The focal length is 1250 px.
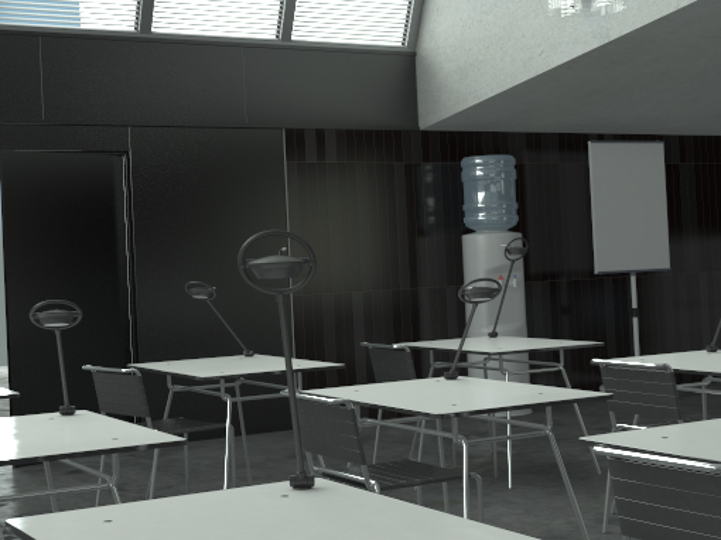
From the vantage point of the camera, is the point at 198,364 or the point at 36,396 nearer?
the point at 198,364

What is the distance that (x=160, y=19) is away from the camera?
7.78m

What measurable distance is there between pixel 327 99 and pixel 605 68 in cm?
185

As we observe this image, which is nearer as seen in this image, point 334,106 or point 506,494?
point 506,494

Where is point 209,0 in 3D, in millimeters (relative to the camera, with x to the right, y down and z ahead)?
(-954, -1707, 7870)

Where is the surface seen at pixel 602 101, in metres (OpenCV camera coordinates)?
(1.64, -1.15, 8.56)

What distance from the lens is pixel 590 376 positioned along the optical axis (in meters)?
9.52

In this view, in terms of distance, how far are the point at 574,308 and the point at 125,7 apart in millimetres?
4022

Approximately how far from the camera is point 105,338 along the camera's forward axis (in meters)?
7.57

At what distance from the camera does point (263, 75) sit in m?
8.14

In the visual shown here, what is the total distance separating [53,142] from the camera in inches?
292

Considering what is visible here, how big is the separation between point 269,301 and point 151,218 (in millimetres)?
969

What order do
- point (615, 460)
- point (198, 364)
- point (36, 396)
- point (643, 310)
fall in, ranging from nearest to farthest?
1. point (615, 460)
2. point (198, 364)
3. point (36, 396)
4. point (643, 310)

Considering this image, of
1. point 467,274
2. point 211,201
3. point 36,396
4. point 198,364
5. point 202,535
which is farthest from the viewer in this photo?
point 467,274

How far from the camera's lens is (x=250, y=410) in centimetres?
807

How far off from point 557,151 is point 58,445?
657 cm

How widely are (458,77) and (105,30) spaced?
7.71 feet

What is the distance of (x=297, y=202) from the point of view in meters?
8.24

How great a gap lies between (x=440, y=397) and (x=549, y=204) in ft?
17.5

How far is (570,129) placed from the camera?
30.6ft

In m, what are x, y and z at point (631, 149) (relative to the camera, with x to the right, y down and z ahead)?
(1.98, -0.89, 9.23)

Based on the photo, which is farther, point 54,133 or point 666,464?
point 54,133

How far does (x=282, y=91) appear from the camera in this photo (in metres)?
8.20
